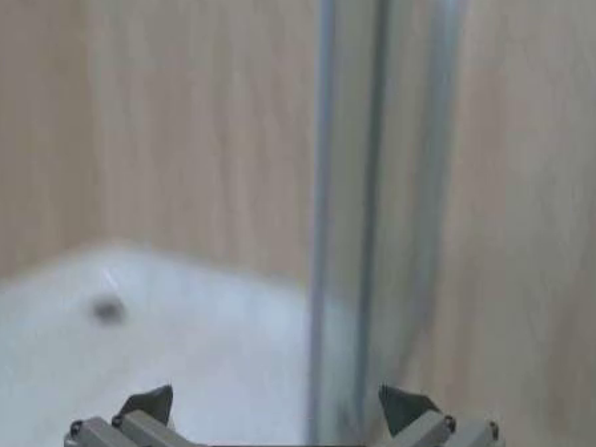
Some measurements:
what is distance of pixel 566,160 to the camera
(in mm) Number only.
782

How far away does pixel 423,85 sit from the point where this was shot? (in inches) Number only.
31.9

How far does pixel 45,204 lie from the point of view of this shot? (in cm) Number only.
102.9

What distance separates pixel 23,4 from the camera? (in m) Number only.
0.956

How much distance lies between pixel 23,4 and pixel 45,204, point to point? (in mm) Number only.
346

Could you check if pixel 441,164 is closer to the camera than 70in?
yes

